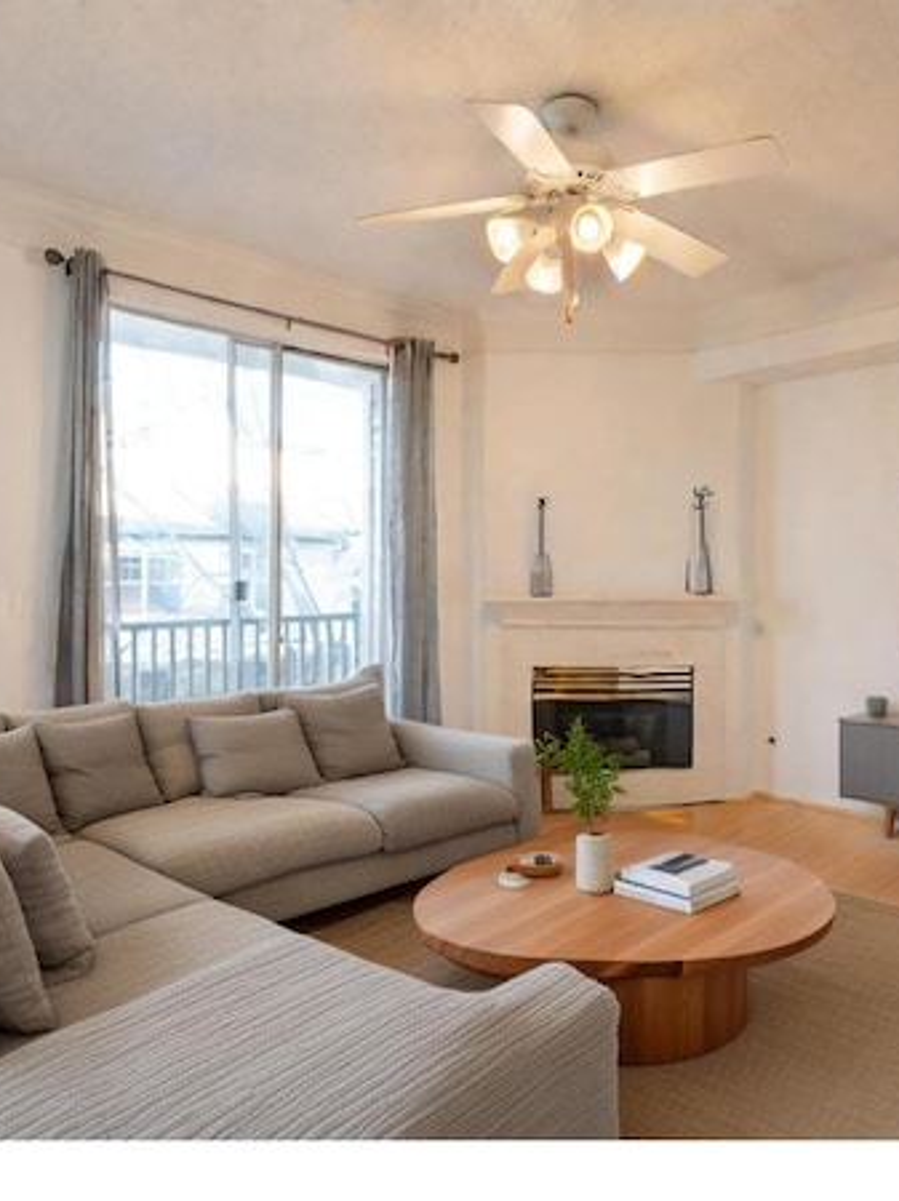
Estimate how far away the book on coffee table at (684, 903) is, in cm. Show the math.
Edges: (613, 892), (738, 894)
True span ≈ 35.3 cm
Apparent span = √((738 - 613)² + (894 - 892)²) = 125 px
Focal length ≈ 860 px
Depth = focal length × true span / apparent span = 860 × 35.3 / 125 = 242.9 cm
